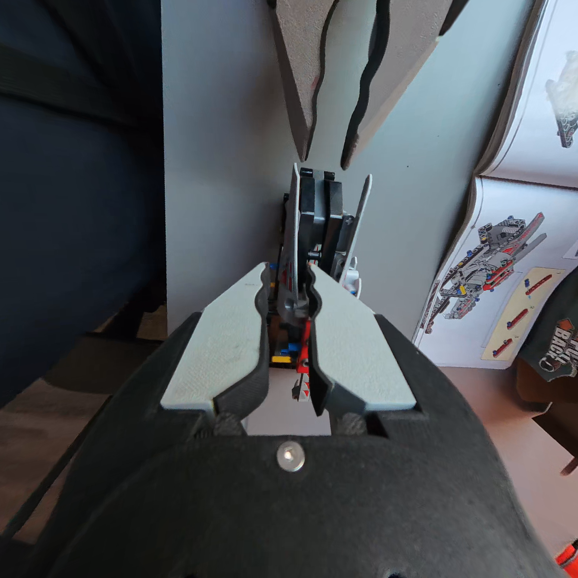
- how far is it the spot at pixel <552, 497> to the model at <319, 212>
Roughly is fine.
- ~625 millimetres
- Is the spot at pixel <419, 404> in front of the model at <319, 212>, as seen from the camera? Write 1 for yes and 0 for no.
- 1
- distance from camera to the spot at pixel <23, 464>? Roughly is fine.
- About 1328 millimetres.
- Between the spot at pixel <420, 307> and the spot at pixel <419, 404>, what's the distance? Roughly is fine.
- Roughly 207 millimetres.
